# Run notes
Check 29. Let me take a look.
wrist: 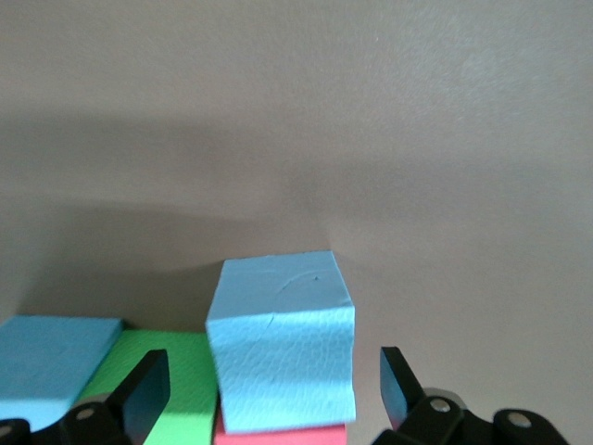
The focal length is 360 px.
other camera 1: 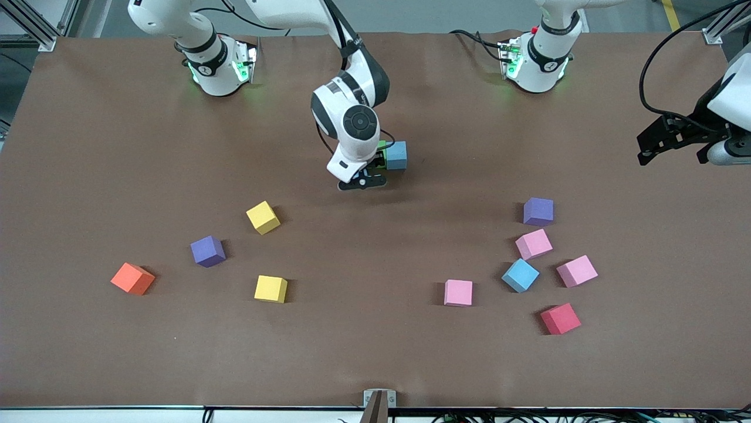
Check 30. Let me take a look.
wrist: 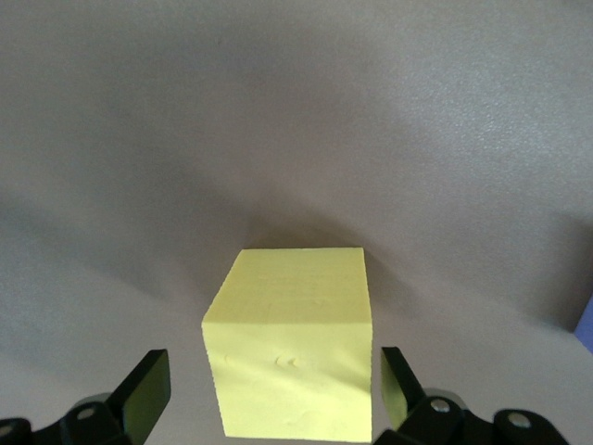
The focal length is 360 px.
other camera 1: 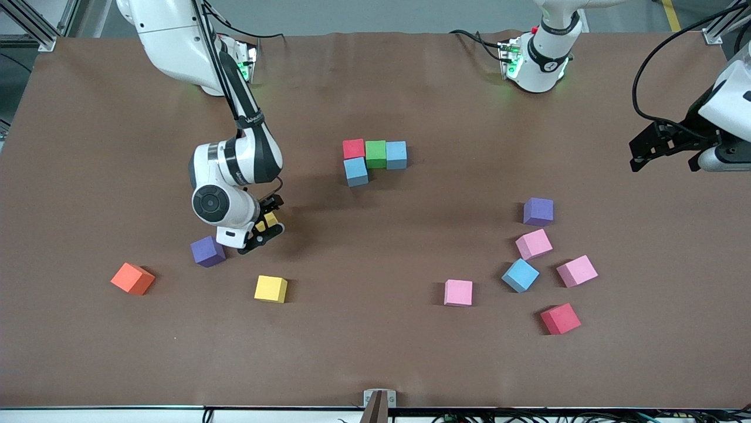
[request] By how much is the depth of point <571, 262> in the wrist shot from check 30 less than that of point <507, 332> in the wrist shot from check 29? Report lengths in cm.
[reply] 5.5 cm
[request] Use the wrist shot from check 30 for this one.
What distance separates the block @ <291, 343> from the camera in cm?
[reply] 13.2 cm
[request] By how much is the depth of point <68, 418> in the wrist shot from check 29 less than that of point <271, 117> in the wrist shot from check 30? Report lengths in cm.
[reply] 5.8 cm
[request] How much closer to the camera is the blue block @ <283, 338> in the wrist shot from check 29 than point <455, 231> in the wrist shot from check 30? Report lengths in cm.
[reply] 2.6 cm
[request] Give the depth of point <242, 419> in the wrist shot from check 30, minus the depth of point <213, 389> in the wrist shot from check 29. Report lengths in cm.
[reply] -2.2 cm
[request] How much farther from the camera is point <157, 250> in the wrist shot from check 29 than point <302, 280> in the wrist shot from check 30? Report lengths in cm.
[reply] 3.9 cm
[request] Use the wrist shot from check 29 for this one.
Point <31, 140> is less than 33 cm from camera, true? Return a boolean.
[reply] true
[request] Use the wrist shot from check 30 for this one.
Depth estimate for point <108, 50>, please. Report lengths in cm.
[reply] 15.5 cm
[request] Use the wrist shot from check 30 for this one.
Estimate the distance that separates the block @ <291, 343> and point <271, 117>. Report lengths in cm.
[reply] 9.6 cm
